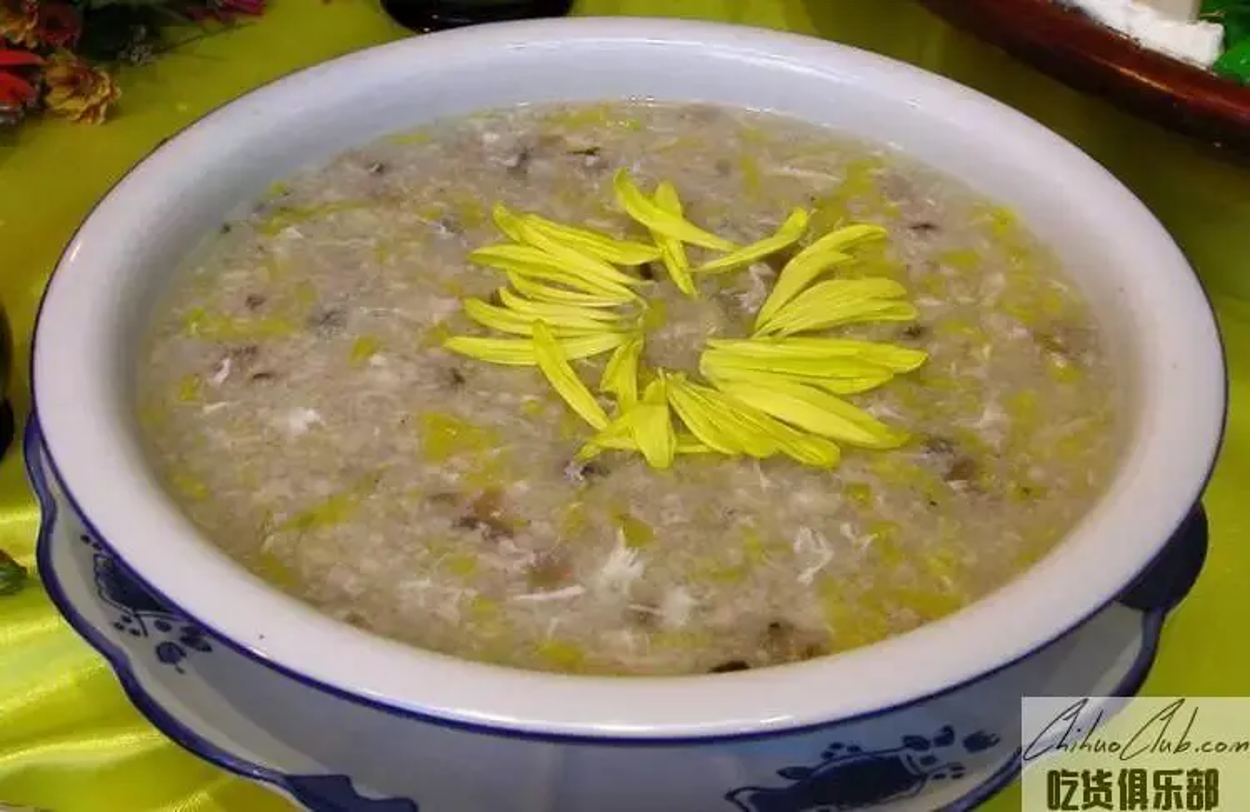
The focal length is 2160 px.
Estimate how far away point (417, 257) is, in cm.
51.1
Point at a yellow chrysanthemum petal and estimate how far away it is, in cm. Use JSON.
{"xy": [824, 350], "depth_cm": 46.8}
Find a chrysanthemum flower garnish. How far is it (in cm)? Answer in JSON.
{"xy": [732, 374], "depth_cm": 46.4}
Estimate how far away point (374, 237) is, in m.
0.516
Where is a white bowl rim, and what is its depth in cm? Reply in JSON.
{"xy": [622, 702], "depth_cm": 38.3}
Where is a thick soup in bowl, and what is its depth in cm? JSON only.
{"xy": [630, 387], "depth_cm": 46.3}
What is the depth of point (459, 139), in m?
0.554
